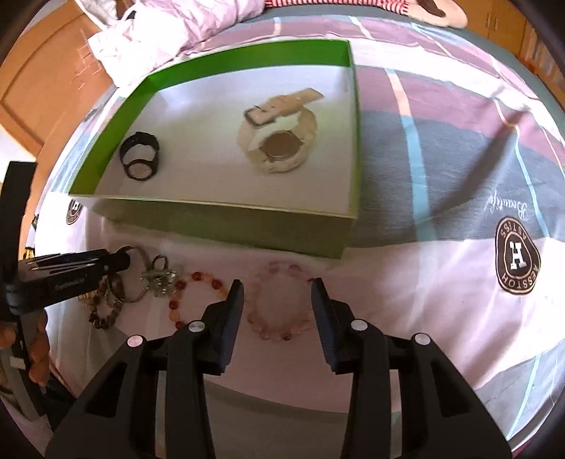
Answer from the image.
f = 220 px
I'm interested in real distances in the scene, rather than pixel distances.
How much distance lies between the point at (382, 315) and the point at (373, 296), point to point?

1.6 centimeters

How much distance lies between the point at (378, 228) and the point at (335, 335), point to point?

10.9 centimeters

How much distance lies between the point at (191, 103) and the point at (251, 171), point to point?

18.5 centimeters

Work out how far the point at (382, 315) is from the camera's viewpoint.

13.2 centimeters

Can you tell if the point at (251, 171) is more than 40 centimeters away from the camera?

nope

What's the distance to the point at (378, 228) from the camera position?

15.6 centimeters

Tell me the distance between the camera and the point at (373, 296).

13.8 centimeters

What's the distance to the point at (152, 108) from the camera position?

24.9 centimeters

